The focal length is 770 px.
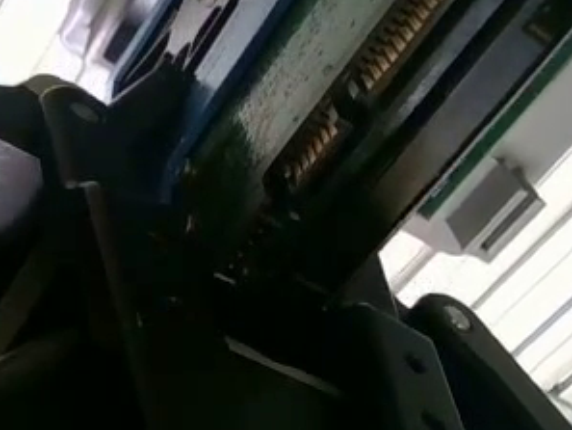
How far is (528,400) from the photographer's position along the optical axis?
114 mm

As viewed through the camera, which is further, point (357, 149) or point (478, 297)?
point (478, 297)

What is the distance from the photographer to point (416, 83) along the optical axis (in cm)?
10.1

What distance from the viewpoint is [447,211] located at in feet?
1.11

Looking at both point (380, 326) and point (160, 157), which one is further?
point (160, 157)

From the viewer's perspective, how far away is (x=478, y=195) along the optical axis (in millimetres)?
330

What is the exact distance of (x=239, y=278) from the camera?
0.11 metres

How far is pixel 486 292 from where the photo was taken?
0.38 m

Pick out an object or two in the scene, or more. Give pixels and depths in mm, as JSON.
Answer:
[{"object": "disk", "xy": [397, 24], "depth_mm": 100}]

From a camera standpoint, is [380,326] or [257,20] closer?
[380,326]

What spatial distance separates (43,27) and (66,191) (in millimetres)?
205

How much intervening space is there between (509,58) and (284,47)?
0.04 metres

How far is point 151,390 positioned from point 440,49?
0.184ft

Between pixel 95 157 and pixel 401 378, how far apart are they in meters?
0.05

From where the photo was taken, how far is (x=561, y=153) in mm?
333

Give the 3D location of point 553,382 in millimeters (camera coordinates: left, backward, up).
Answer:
(-137, -425, -86)

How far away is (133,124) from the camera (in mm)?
131

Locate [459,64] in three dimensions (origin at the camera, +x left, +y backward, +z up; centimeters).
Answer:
(-2.2, -9.9, 1.9)
